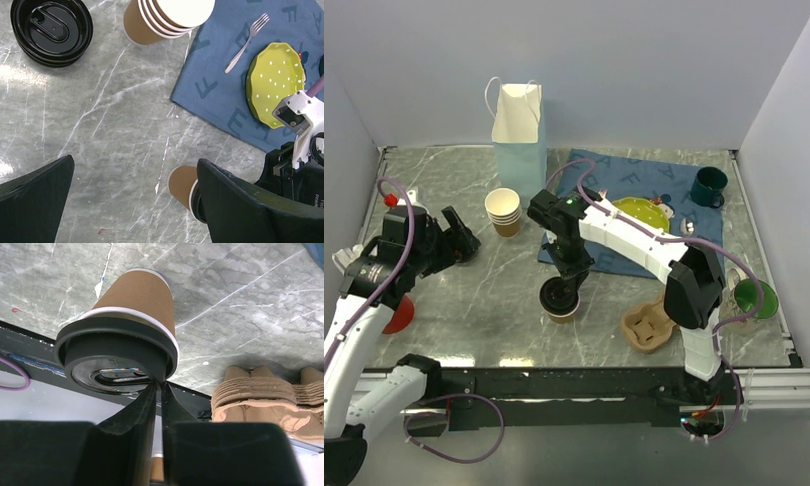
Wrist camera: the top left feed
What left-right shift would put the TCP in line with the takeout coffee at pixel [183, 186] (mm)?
Right by 71 millimetres
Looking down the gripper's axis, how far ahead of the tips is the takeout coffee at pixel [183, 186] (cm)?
Around 8.8 centimetres
